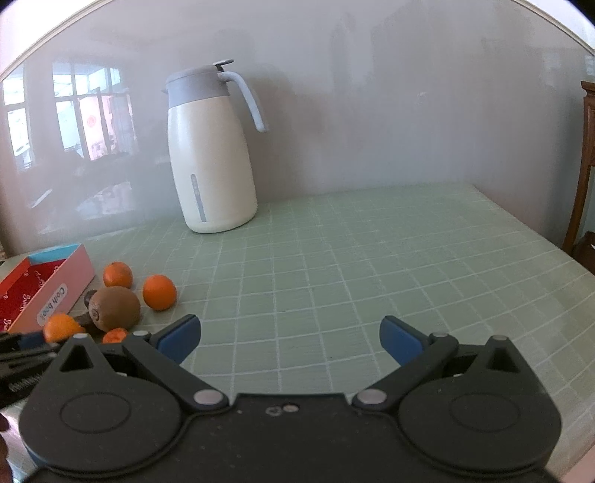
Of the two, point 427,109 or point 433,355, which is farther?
point 427,109

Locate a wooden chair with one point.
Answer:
(584, 167)

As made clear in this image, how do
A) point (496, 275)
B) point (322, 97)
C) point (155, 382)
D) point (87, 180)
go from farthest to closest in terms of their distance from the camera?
point (87, 180) → point (322, 97) → point (496, 275) → point (155, 382)

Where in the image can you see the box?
(45, 290)

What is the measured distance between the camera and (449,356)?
0.07 metres

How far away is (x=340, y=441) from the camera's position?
44mm

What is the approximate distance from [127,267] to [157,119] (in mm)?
310

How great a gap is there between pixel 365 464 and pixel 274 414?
0.02m

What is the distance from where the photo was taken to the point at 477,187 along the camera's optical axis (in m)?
0.54

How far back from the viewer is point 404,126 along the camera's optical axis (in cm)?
47.8

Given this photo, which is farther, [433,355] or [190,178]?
[190,178]

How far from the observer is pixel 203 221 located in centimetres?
41.7

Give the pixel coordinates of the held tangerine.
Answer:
[61, 328]

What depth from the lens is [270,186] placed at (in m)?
0.52

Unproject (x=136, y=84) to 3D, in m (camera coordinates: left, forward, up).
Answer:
(0.306, 0.408, 0.330)

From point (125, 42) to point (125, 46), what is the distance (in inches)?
0.43

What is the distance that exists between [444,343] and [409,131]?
521mm

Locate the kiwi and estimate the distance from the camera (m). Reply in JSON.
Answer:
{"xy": [115, 308], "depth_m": 0.225}

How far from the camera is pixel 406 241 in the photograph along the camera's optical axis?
0.34 meters

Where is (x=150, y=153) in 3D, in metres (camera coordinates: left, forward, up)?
(0.282, 0.479, 0.199)

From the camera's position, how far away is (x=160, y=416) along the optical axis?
0.152 feet

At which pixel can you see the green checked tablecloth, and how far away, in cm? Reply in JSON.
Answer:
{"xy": [372, 260], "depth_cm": 31.7}
